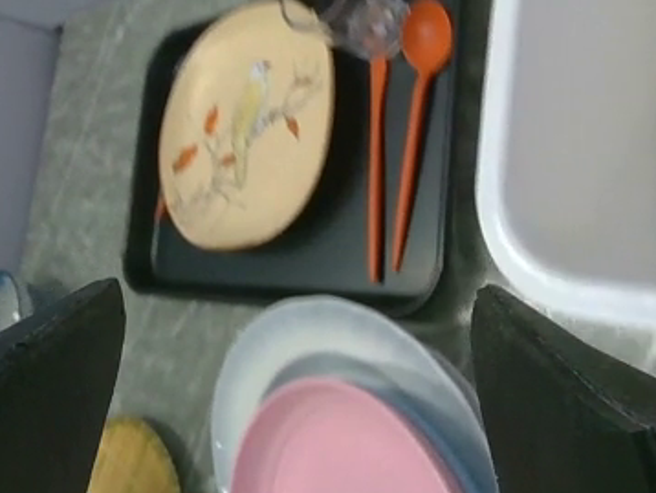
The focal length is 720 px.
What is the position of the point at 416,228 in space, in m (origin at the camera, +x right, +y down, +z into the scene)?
(0.057, -0.012, 0.463)

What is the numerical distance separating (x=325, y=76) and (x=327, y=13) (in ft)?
0.19

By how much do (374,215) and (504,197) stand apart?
24.4 cm

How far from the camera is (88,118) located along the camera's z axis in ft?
2.53

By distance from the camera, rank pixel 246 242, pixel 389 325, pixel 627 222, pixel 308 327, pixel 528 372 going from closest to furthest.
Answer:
pixel 528 372, pixel 627 222, pixel 389 325, pixel 308 327, pixel 246 242

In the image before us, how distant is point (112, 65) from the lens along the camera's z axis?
753 millimetres

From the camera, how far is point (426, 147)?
0.47 m

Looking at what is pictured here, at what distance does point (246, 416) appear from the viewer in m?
0.45

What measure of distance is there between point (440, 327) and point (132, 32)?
48.2 centimetres

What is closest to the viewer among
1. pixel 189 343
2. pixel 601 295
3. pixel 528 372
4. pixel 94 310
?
pixel 528 372

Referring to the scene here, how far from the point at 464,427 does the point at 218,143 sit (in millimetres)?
343

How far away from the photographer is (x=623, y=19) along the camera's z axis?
28.0 centimetres

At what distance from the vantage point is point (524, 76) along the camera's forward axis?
243 millimetres

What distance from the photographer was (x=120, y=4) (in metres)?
0.76

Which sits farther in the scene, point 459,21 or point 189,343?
point 189,343

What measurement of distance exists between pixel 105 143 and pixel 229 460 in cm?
40.7

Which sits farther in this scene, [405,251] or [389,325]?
[405,251]

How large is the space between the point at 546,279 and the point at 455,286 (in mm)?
216

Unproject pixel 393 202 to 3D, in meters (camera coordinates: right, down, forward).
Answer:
(0.043, -0.029, 0.477)

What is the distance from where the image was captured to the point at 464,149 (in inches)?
17.59

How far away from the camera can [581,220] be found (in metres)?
0.26

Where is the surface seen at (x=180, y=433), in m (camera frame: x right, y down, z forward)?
(-0.121, 0.153, 0.597)

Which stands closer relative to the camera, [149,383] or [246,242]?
[246,242]
